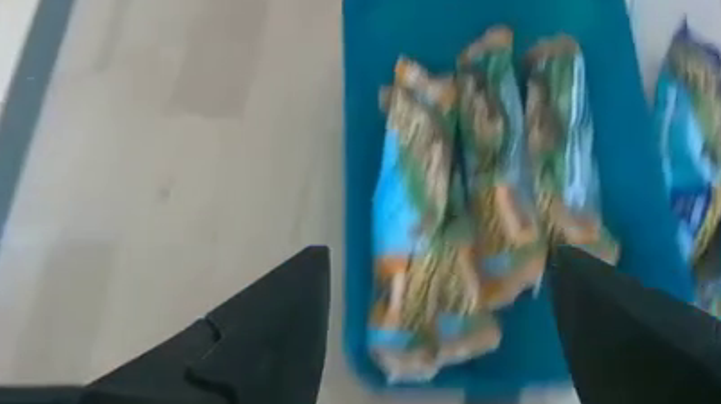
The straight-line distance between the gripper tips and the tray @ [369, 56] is 18.6 centimetres.
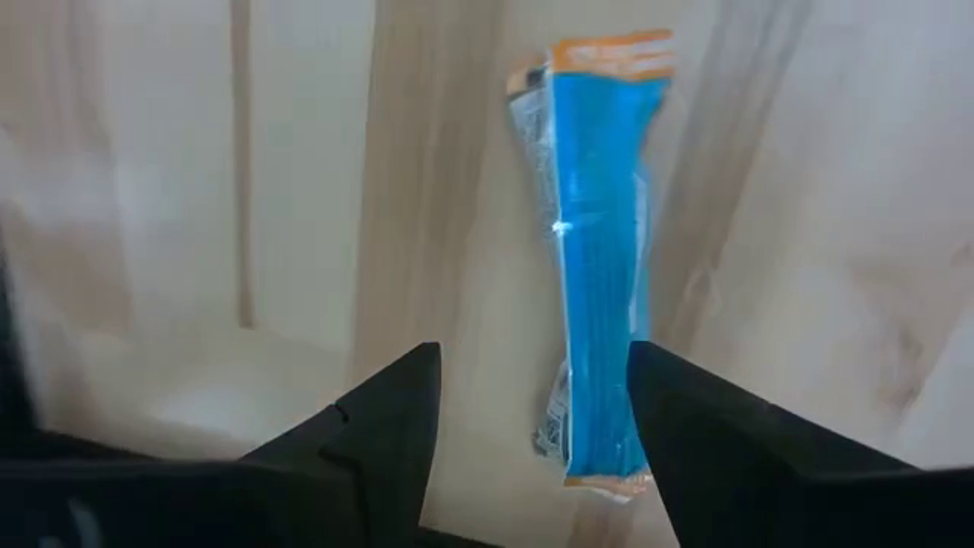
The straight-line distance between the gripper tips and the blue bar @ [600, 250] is 3.5 centimetres.
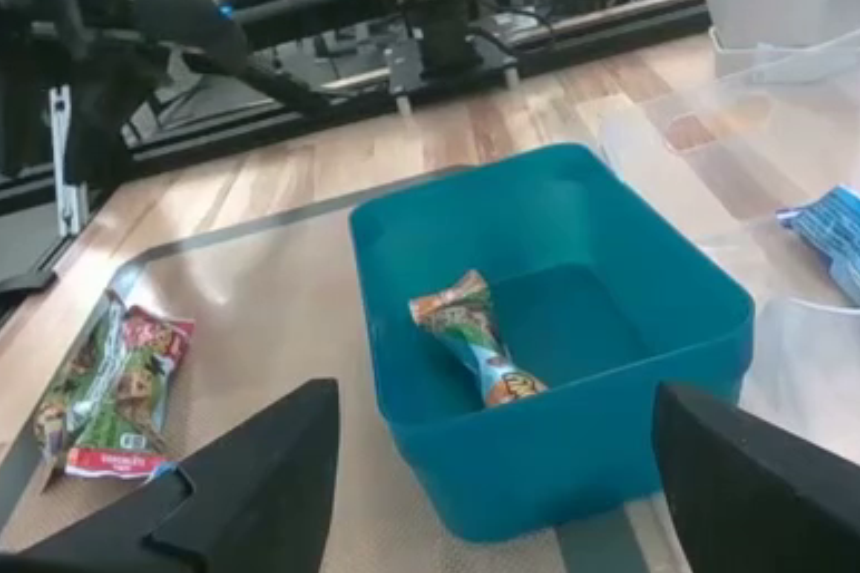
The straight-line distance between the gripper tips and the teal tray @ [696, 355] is 13.0 centimetres.
